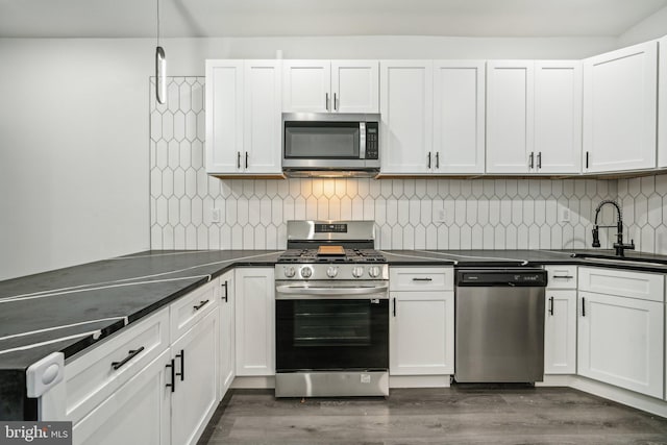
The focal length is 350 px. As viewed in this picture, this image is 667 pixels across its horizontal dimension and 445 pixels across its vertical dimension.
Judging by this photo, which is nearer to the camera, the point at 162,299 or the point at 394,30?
the point at 162,299

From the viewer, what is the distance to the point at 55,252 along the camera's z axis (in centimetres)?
294

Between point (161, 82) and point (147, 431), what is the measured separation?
1.61 m

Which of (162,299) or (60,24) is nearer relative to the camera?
(162,299)

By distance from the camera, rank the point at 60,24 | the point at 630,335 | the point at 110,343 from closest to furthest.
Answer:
the point at 110,343, the point at 630,335, the point at 60,24

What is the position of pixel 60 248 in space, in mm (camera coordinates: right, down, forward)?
(-2297, 220, 2943)

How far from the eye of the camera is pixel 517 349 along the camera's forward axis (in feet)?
7.84

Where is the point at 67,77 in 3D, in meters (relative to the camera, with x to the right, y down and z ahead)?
(-2.23, -1.22, 2.93)

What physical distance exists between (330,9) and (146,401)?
2.63m

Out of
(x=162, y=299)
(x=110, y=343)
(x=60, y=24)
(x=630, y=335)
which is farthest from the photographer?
(x=60, y=24)

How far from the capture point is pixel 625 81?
8.04 ft

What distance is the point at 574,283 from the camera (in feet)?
7.95

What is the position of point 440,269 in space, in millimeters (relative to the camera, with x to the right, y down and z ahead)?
(741, 325, 2424)

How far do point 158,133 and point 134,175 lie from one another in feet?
1.34

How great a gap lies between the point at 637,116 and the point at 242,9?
9.46 ft

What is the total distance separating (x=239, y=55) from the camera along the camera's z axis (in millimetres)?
2969

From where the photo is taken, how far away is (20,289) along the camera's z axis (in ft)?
4.71

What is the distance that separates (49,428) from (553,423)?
246 centimetres

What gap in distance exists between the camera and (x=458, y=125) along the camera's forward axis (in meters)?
2.67

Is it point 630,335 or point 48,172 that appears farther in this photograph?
point 48,172

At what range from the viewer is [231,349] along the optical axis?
233 centimetres

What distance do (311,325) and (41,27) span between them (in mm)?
3174

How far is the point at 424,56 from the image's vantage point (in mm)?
2975
